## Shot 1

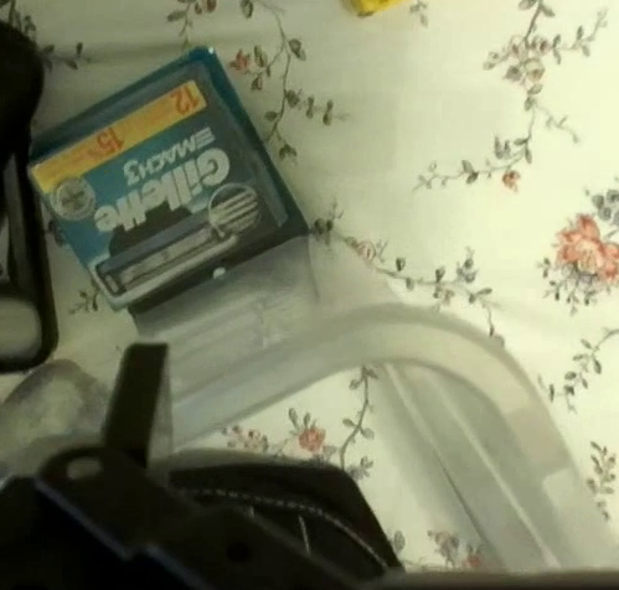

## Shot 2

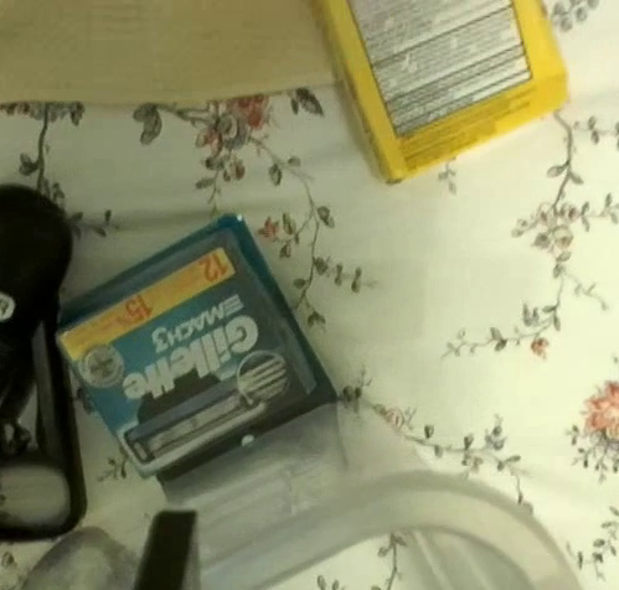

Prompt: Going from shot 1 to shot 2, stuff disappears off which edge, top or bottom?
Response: Bottom

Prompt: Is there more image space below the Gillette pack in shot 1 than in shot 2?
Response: Yes

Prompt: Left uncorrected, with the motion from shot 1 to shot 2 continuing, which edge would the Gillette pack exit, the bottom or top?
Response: Bottom

